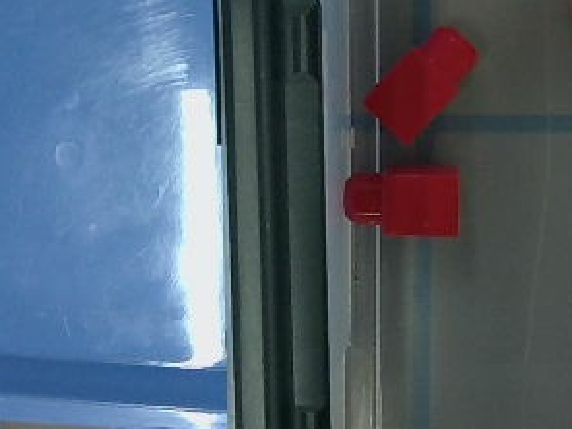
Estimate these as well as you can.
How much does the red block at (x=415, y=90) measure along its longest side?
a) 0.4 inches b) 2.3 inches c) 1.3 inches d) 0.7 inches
b) 2.3 inches
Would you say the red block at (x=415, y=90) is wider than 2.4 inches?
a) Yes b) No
b) No
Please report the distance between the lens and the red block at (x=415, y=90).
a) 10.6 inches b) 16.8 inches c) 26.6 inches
b) 16.8 inches
